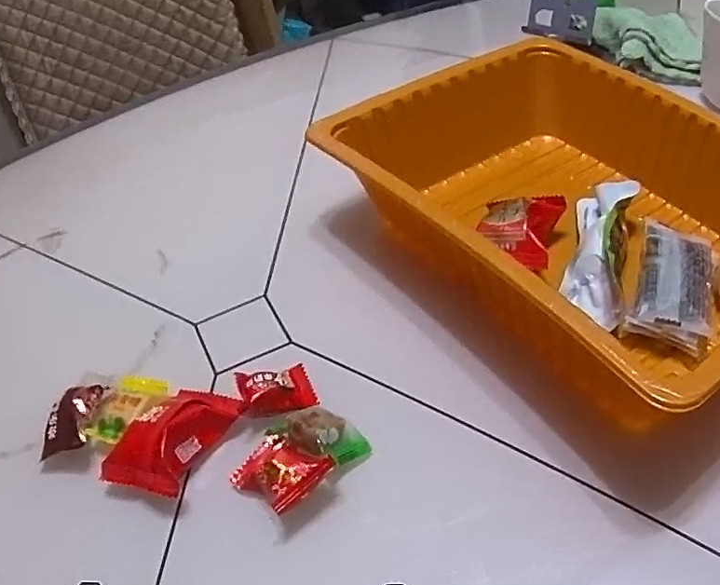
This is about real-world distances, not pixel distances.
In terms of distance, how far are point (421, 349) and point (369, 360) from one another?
2.8 cm

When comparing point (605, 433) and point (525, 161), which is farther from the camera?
point (525, 161)

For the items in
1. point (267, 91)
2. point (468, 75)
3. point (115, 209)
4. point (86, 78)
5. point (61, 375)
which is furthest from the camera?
point (86, 78)

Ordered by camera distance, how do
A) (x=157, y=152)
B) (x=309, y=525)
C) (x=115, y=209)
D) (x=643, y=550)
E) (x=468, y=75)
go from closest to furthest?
1. (x=643, y=550)
2. (x=309, y=525)
3. (x=468, y=75)
4. (x=115, y=209)
5. (x=157, y=152)

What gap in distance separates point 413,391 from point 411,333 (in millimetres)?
40

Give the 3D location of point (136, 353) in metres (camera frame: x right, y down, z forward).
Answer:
(-0.131, 0.034, 0.396)

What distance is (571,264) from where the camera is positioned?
1.237 ft

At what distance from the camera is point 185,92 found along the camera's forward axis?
65.1 centimetres

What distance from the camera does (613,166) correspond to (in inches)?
18.23

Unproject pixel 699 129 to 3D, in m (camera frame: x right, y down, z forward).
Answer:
(0.214, -0.110, 0.395)

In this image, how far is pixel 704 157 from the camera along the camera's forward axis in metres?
0.40

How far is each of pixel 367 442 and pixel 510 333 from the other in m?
0.10

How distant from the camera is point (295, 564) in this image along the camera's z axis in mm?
285

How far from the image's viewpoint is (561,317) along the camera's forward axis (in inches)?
11.08

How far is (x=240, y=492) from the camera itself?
31.7 centimetres

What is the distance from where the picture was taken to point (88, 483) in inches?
12.98

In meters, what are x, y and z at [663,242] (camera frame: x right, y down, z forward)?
(0.171, -0.034, 0.368)

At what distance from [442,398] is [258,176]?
0.819ft

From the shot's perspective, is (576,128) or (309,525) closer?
(309,525)

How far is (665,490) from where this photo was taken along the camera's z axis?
0.29 m

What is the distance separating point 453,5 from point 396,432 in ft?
1.87

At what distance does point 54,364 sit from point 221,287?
115mm
